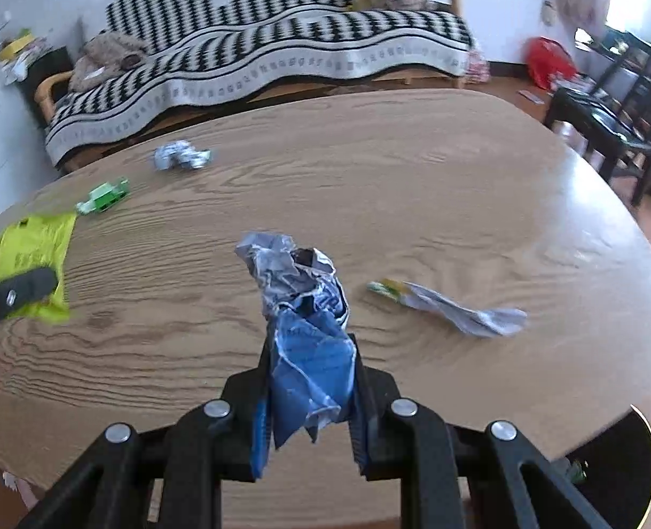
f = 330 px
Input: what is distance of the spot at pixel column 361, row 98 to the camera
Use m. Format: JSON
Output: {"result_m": 0.480}
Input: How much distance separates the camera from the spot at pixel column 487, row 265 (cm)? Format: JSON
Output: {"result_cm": 24.5}
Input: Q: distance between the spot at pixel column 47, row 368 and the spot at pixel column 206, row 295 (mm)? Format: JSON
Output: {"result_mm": 196}
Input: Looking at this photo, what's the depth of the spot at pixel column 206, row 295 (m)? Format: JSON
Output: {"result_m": 0.262}
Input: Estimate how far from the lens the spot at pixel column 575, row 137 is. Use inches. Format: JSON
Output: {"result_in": 45.9}
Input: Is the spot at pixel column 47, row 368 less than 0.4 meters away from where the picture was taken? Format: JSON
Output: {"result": true}
